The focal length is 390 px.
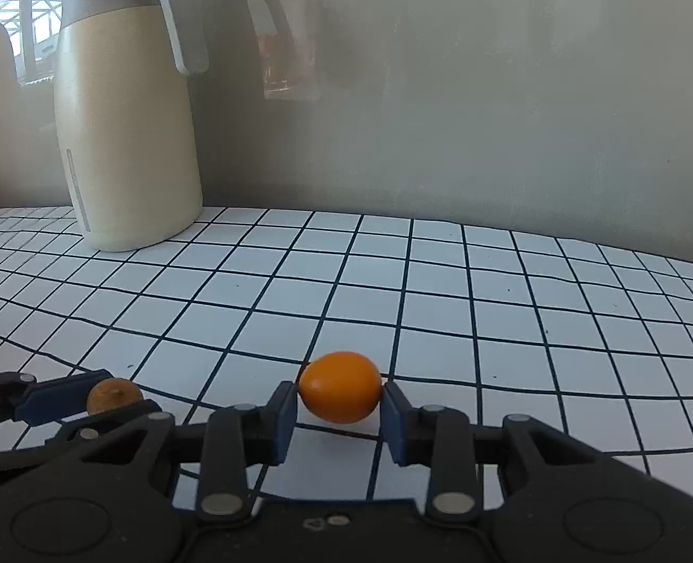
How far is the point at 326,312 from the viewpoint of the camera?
0.24 metres

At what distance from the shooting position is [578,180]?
335 mm

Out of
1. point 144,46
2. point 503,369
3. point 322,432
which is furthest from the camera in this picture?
point 144,46

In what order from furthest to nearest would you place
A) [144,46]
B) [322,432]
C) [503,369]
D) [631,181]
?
1. [631,181]
2. [144,46]
3. [503,369]
4. [322,432]

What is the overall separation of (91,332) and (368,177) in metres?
0.28

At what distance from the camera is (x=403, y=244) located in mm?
310

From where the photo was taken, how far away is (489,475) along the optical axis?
0.13 metres

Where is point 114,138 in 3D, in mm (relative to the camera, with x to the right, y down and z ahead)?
(-183, -116, 260)

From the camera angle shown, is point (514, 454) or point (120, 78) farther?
point (120, 78)

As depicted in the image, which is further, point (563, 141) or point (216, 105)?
point (216, 105)

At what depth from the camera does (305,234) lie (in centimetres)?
32.6

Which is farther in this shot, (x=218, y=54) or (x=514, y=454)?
(x=218, y=54)

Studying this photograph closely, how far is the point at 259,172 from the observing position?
40.0cm

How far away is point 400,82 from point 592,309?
0.822 ft

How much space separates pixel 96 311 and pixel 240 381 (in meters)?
0.14

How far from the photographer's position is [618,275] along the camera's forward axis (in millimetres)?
274

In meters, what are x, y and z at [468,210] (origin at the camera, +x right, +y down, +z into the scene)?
(0.121, -0.071, 0.379)

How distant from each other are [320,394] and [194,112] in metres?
0.36

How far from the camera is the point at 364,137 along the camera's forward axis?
0.36 metres

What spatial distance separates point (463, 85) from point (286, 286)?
0.24 metres

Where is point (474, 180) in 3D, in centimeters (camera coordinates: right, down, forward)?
(12.3, -9.8, 36.1)

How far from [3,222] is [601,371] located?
2.251 feet

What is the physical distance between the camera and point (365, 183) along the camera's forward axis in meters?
0.39
